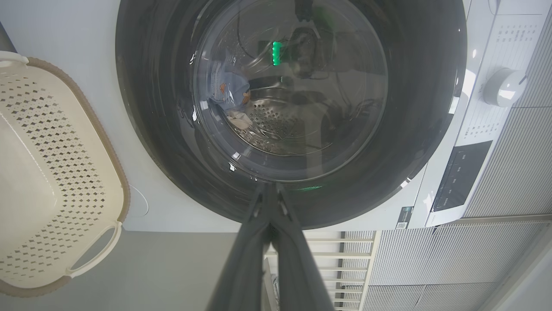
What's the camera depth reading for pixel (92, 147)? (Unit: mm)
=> 357 millimetres
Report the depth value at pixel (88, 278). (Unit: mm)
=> 423 millimetres
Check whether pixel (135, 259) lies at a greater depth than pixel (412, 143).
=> yes
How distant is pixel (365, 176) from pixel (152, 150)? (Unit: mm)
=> 344 millimetres
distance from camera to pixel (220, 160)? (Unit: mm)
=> 367 millimetres
